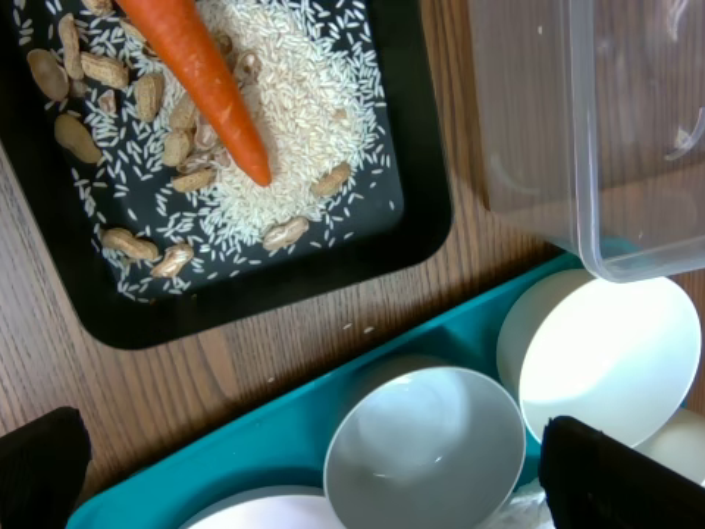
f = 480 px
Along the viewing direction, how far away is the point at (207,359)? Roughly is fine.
Depth: 27cm.
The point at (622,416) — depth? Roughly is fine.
Close to 32cm.
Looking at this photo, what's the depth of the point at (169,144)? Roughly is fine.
It's 22cm away.
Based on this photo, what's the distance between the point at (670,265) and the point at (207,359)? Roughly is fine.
Roughly 23cm.
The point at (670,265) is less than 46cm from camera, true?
yes
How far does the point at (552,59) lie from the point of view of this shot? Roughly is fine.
It's roughly 19cm from the lens.
